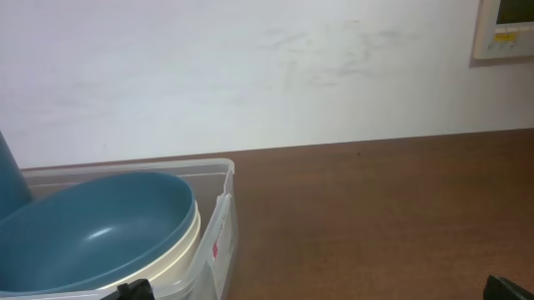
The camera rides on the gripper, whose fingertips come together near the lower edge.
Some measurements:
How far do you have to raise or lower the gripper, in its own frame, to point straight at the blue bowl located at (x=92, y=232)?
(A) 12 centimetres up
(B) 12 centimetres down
B
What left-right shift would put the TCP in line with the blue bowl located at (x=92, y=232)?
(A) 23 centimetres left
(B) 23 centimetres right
A
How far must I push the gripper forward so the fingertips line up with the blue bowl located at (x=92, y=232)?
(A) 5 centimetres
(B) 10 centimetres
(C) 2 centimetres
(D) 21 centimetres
D
